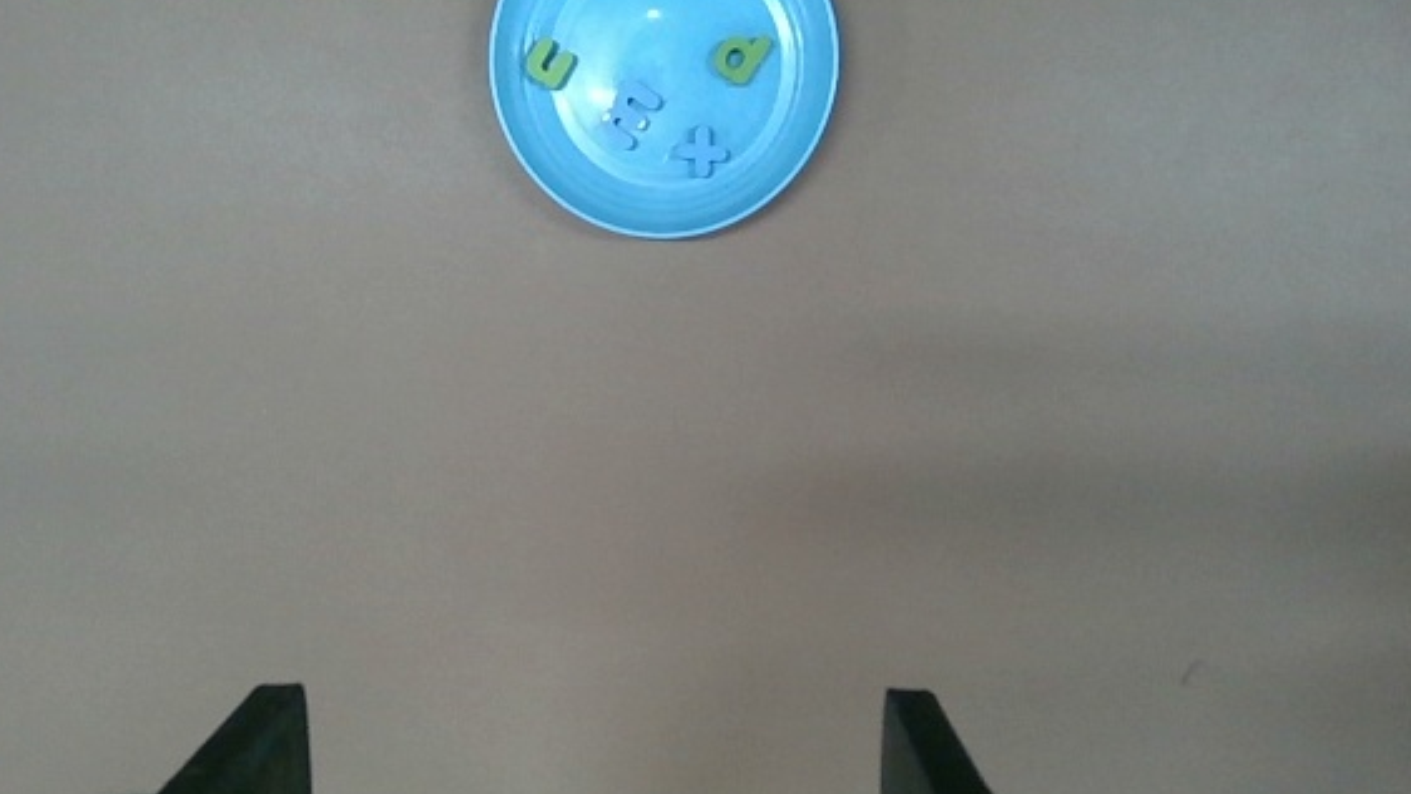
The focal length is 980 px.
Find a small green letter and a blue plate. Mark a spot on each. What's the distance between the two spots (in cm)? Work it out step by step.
Small green letter: pixel (739, 56), depth ≈ 56.8 cm
Blue plate: pixel (661, 26), depth ≈ 56.8 cm
Offset in the image plane ≈ 4.9 cm
Depth offset = 56.8 - 56.8 = 0.0 cm
Total distance = √(offset in the image plane² + depth offset²) = √(4.9² + 0.0²) = 4.9 cm
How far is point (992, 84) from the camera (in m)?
0.57
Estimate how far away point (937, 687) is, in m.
0.63
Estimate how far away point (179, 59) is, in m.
0.58
